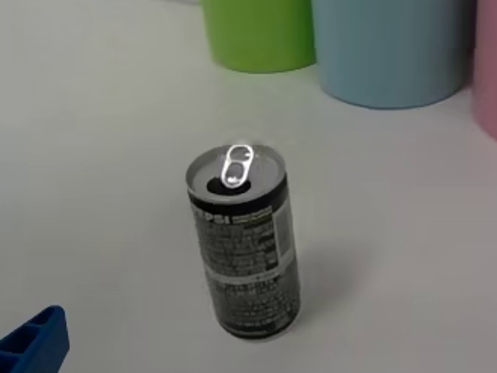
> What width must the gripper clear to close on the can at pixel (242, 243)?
51 mm
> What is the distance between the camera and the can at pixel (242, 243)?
301 mm
